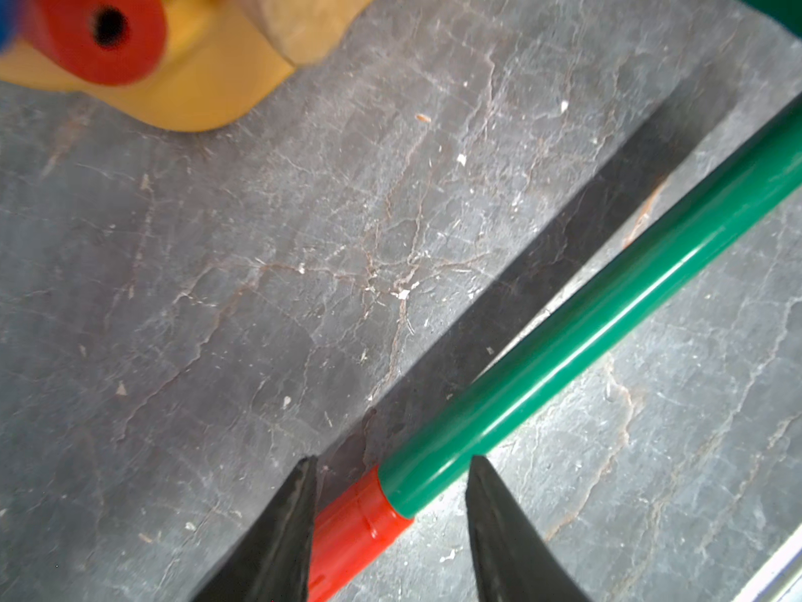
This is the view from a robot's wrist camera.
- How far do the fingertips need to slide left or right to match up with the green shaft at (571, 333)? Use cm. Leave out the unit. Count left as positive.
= -6.5
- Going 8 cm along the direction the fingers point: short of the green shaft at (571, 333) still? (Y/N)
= N
